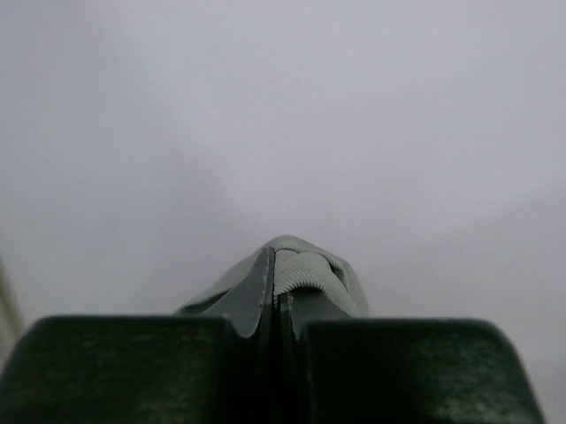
Measured from the camera, pixel (385,152) is 0.350 meters away.
From where the picture was taken, pixel (240,251) is about 0.419 meters away.
Between pixel (215,108) and pixel (243,303), the nearer to the camera turns out to be pixel (243,303).
Of pixel (399,165) and pixel (267,308), the one nearer the lens is pixel (267,308).
The direct distance between pixel (385,152) and pixel (399,165) works out to 0.023 meters.
A string stretched from pixel (240,251) to pixel (65,283) would measure 0.236 meters.
From the lens, pixel (65,283) is about 0.443 meters away.
